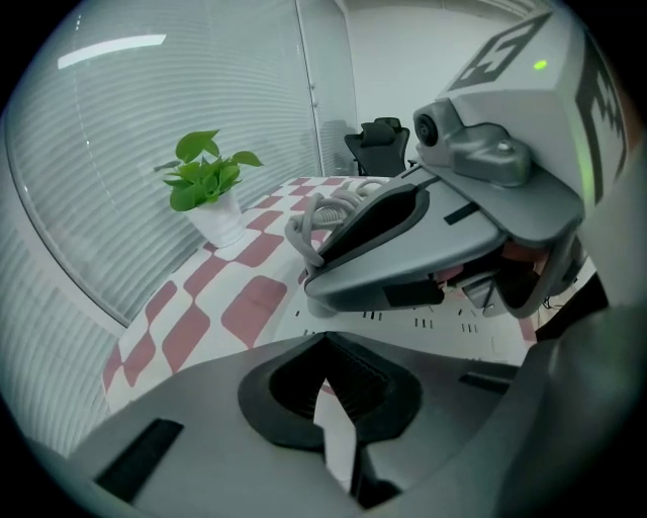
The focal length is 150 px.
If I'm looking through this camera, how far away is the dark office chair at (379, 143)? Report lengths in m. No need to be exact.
About 0.93 metres.

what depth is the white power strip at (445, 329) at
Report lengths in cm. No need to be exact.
It's about 10 centimetres away.

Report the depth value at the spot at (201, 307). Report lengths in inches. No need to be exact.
Close to 7 inches.

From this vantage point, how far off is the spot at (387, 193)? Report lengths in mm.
Roughly 109 millimetres from the viewpoint.

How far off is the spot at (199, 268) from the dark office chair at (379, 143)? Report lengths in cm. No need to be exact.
They're about 130 centimetres apart.

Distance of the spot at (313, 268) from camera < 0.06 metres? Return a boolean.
false

